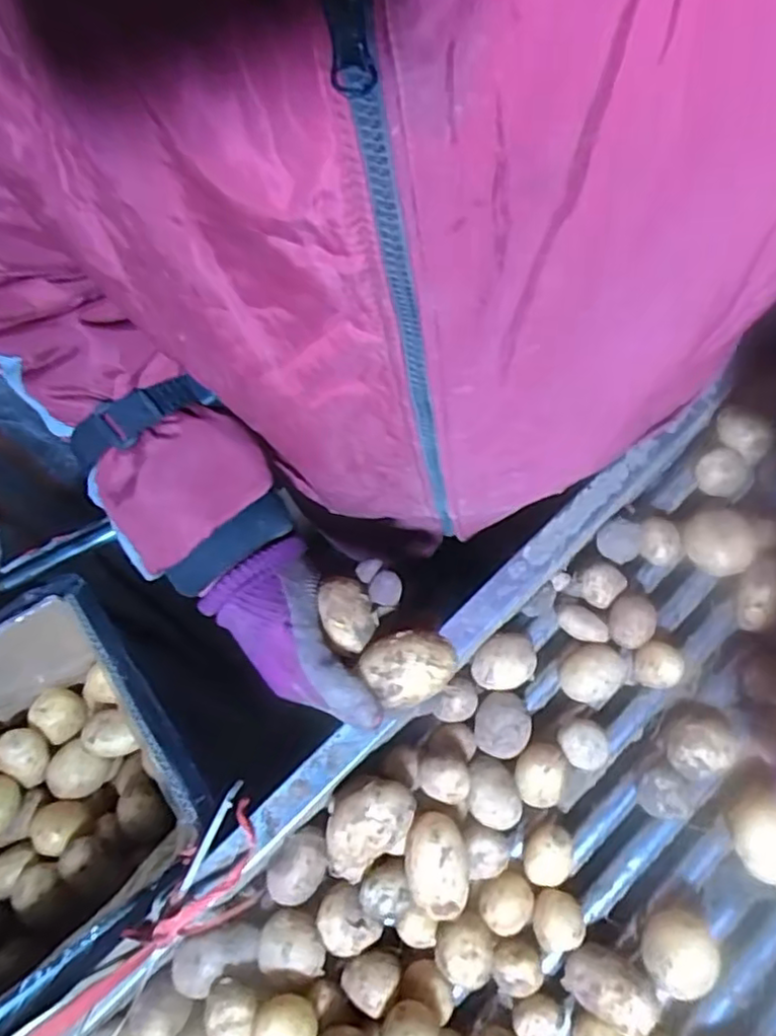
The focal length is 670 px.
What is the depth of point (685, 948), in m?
0.41
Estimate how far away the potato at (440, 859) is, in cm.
43.2
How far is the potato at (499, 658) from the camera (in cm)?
50.0
